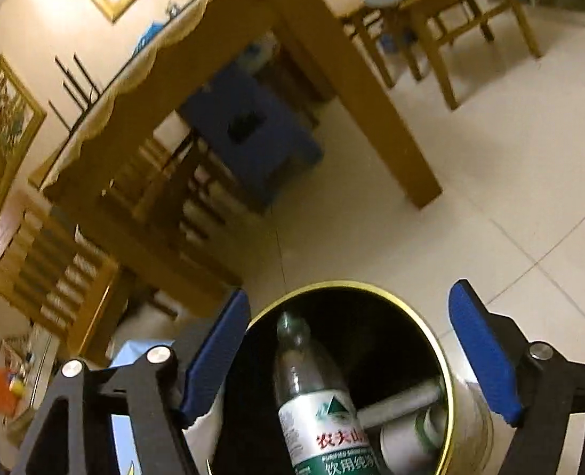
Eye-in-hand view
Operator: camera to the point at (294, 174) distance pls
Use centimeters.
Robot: Roughly 149.0 cm.
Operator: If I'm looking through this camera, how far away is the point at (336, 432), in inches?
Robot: 7.7 in from the camera.
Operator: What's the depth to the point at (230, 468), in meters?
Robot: It's about 0.249 m away.
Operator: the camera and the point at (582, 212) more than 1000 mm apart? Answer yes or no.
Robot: no
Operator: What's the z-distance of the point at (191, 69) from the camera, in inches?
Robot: Close to 22.4 in.
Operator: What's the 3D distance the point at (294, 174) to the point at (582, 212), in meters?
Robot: That's roughly 1.194 m.
